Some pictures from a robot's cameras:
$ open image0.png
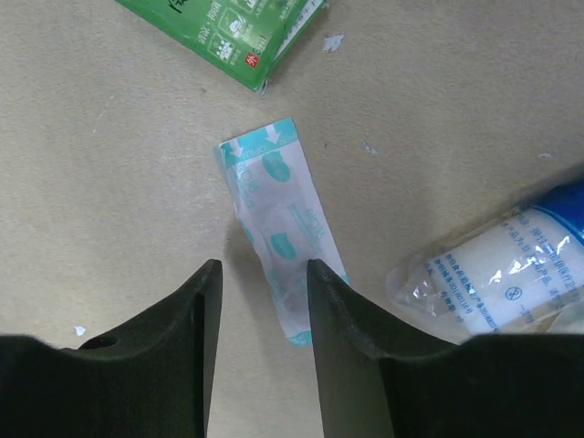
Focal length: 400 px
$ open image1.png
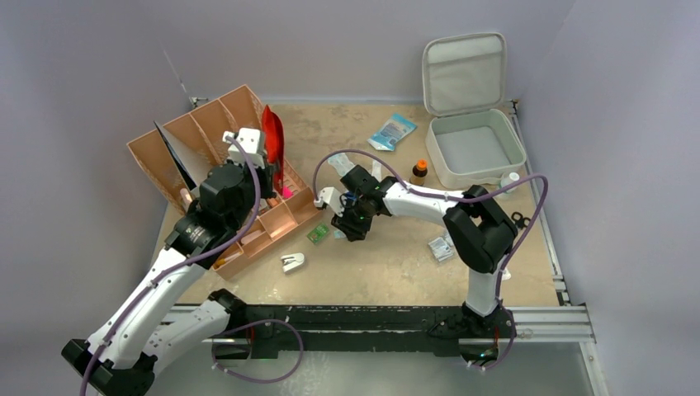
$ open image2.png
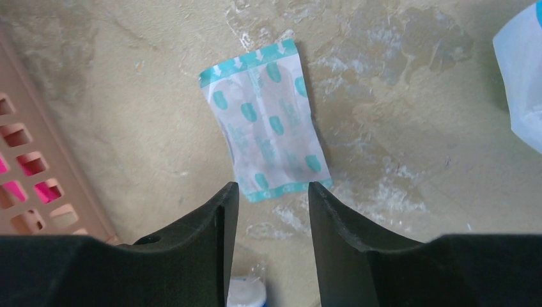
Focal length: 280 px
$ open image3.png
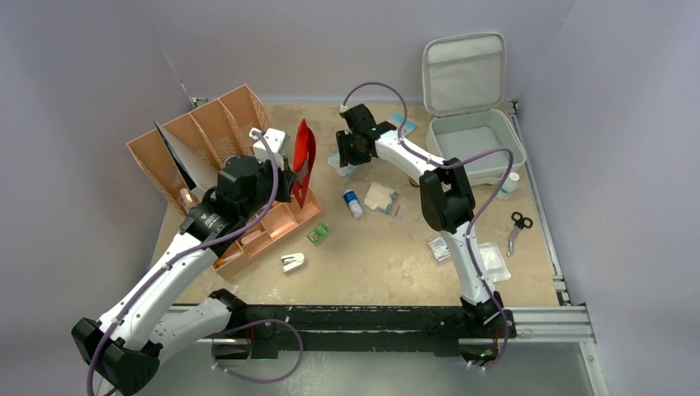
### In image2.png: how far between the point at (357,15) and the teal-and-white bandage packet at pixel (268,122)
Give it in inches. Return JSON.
{"estimate_in": 2.9}

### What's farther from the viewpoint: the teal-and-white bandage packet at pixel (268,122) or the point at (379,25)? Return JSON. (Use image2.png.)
{"estimate": "teal-and-white bandage packet at pixel (268,122)"}

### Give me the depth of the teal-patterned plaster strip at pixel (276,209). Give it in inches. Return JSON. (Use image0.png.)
{"estimate_in": 6.0}

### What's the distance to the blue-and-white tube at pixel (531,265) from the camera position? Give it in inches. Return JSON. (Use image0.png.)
{"estimate_in": 4.8}

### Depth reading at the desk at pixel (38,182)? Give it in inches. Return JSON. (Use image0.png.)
{"estimate_in": 6.0}

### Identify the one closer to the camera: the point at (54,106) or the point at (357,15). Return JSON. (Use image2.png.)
{"estimate": "point at (357,15)"}

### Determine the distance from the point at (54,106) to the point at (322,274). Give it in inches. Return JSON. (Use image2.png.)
{"estimate_in": 8.4}

